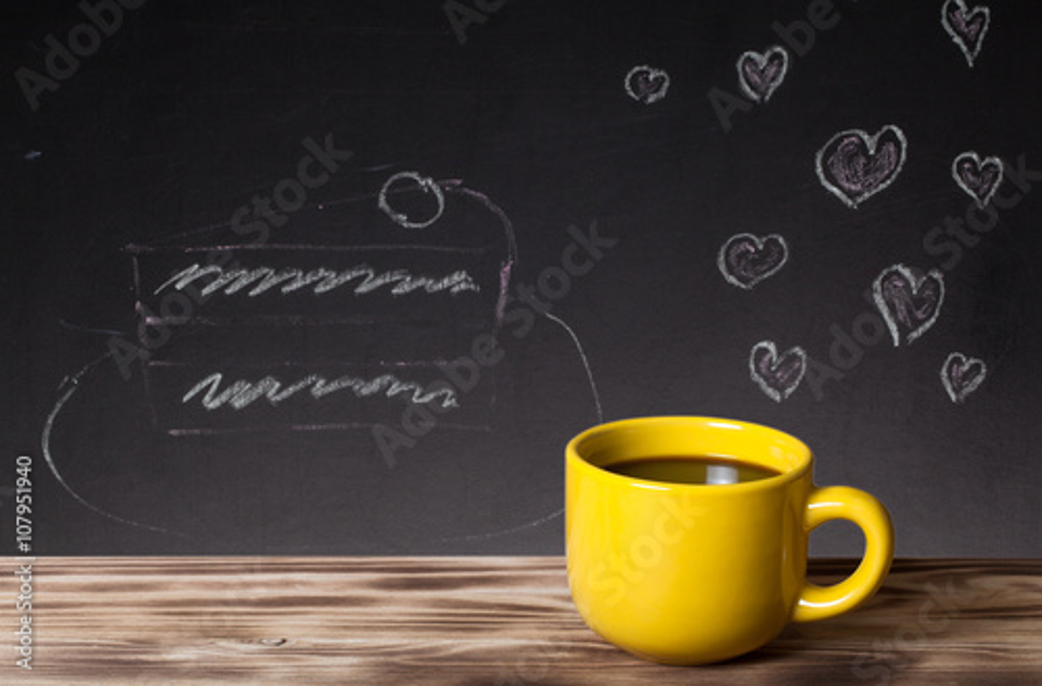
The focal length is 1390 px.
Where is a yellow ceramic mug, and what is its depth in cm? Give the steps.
Pixel: (707, 539)
Opposite edges: (565, 526), (890, 555)
Size in pixels = sqrt((890 - 565)**2 + (555 - 526)**2) = 326 px
True size ~ 12.2 cm
Distance = focal length * true size / size in pixels = 1390 * 12.2 / 326 = 52.0 cm
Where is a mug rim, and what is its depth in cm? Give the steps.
Pixel: (688, 422)
Opposite edges: (567, 445), (811, 459)
Size in pixels = sqrt((811 - 567)**2 + (459 - 445)**2) = 244 px
True size ~ 9.3 cm
Distance = focal length * true size / size in pixels = 1390 * 9.3 / 244 = 53.0 cm
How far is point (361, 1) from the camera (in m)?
0.838
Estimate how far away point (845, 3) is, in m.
0.839
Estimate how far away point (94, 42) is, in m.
0.832
